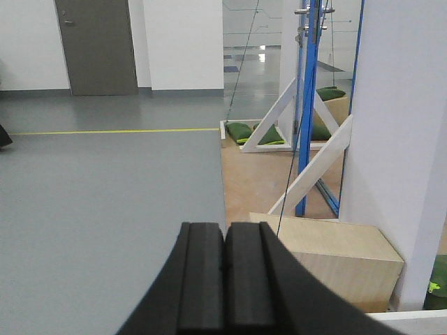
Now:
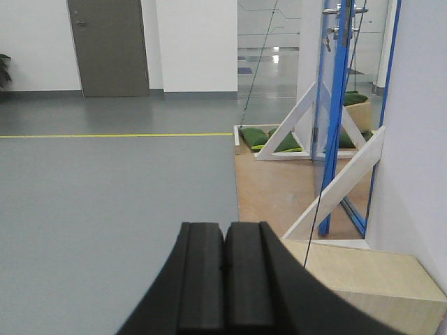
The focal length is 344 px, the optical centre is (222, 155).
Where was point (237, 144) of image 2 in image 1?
[223, 138]
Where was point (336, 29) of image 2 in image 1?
[306, 27]
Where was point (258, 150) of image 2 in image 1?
[243, 143]
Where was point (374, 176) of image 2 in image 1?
[345, 161]
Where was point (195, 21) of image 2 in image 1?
[181, 21]
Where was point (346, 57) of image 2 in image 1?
[315, 54]
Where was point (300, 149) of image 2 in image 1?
[283, 142]
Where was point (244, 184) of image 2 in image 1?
[229, 174]
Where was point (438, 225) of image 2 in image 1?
[394, 196]
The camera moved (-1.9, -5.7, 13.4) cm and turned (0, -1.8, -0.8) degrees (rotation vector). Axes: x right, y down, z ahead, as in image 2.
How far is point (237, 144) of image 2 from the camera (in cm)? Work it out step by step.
Match in image 1: (223, 138)
Lens distortion: small
With the camera's turn undone = (223, 138) rotated by (0, 1.8, 0.8) degrees = (234, 138)
Disparity in y = 138 - 144 = -6 px, too small to triangulate
Depth by eye ≈ 268.5 cm
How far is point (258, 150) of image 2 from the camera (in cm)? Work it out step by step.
Match in image 1: (243, 143)
Lens distortion: small
With the camera's turn undone = (243, 143) rotated by (0, 1.8, 0.8) degrees = (254, 143)
Disparity in y = 143 - 150 = -7 px, too small to triangulate
Depth by eye ≈ 273.7 cm
